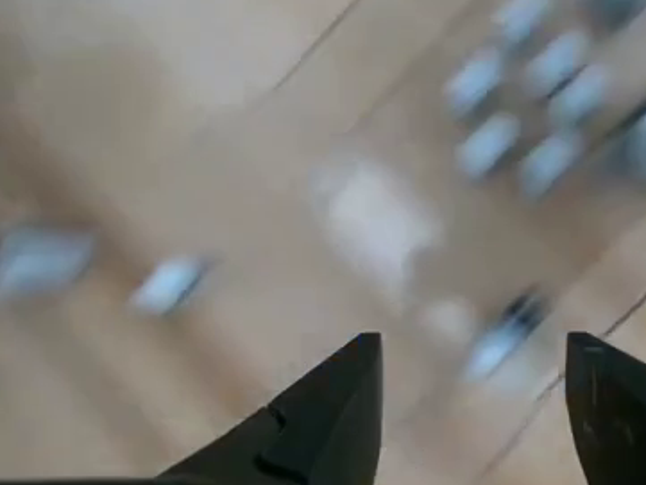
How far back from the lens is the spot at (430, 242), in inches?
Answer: 12.3 inches or so.
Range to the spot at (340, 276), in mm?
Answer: I'd say 327 millimeters.
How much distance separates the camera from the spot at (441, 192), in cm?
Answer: It's about 31.2 centimeters away.
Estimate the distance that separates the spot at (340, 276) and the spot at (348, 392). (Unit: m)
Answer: About 0.249 meters.
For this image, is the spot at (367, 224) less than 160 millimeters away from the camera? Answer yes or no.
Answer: no
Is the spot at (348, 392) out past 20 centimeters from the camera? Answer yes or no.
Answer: no
